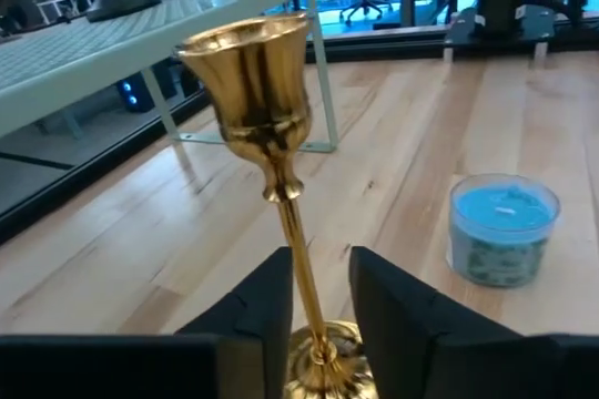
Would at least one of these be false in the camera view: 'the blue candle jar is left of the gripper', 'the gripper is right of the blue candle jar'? yes
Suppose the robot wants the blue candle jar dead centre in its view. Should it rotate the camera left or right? right
